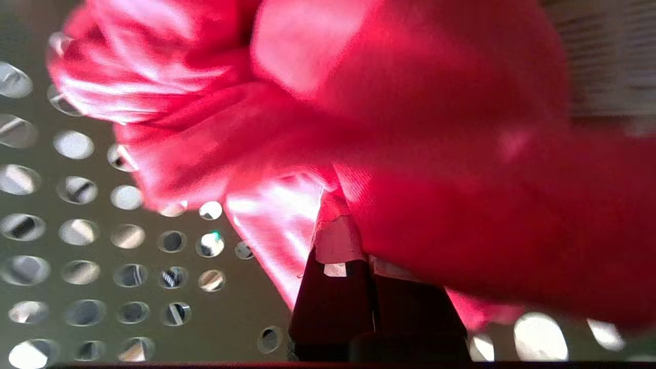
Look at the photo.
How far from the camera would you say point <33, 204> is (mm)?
191
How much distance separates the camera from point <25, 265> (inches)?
7.5
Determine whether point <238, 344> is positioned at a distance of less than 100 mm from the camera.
no
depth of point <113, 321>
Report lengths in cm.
21.1
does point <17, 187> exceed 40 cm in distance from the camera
no
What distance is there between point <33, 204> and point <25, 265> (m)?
0.035
